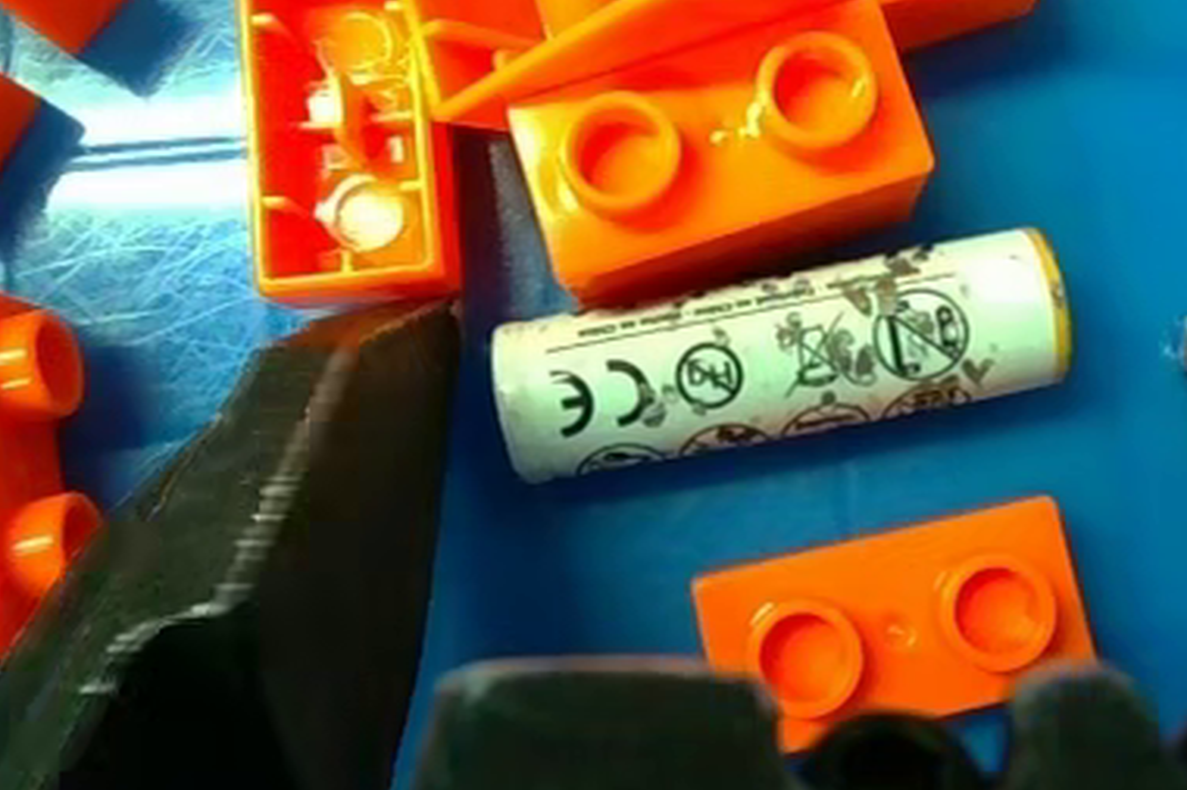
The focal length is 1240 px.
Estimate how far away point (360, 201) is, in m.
0.10
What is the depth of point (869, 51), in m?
0.09
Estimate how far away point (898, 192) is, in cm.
9.6
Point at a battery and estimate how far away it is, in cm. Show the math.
Position in the image: (779, 354)
Endpoints: (498, 409), (1063, 303)
Size in pixels = √((1063 - 498)² + (409 - 303)²) = 575 px
Actual size ≈ 4.5 cm
Distance from the camera = focal length · actual size / size in pixels = 1240 · 4.5 / 575 = 9.7 cm
